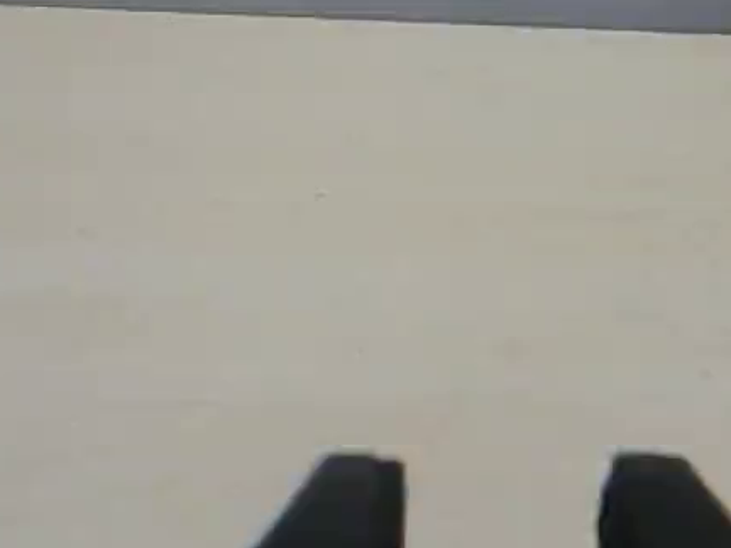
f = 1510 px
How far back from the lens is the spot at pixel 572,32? 686 mm
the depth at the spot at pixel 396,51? 660 mm
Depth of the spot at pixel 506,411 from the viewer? 442 mm
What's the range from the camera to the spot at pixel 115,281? 498 mm
